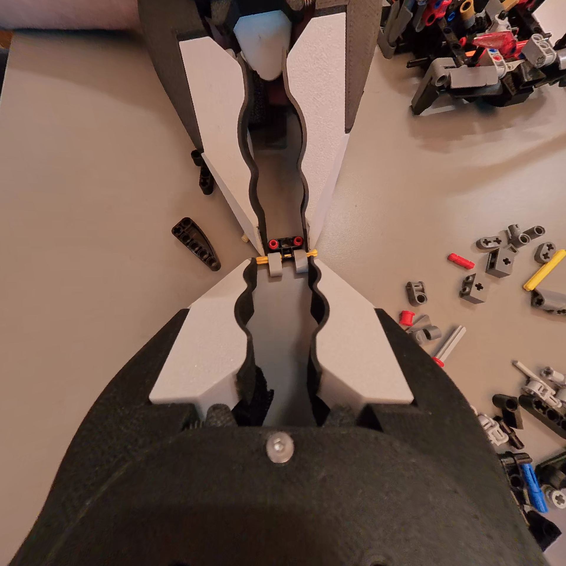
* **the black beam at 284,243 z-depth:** 15.6 cm
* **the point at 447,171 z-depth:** 17.5 cm
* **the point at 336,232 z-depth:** 16.3 cm
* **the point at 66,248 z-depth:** 15.7 cm
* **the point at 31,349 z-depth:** 14.1 cm
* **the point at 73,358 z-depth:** 14.0 cm
